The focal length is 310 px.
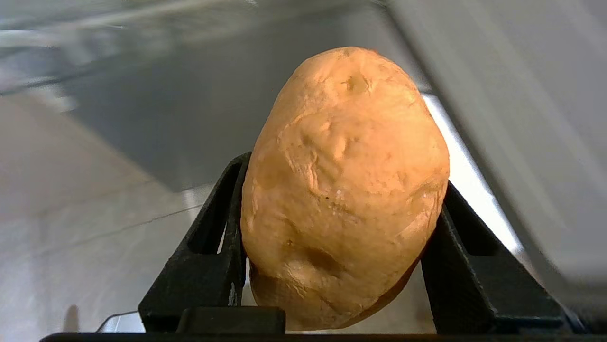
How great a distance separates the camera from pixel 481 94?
0.331 metres

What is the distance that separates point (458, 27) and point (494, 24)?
44 millimetres

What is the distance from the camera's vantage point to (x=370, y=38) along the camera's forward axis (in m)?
0.371

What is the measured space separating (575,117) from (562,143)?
37 mm

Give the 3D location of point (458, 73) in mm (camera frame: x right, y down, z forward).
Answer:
(171, -110, 342)

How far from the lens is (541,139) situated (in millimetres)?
311

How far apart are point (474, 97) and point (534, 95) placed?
6.4 centimetres

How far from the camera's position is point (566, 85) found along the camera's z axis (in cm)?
33.2

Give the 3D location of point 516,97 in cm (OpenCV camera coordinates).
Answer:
(22.7, -8.0, 32.8)

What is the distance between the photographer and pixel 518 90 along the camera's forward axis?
13.03 inches

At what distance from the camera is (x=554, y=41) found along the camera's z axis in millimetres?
352

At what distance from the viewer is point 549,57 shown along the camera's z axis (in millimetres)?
345

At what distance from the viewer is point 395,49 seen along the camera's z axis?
14.28 inches

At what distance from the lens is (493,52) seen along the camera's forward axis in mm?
348

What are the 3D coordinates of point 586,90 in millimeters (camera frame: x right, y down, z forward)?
(304, -88, 329)

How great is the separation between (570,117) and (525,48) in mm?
93

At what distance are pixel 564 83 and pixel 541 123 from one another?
61 millimetres
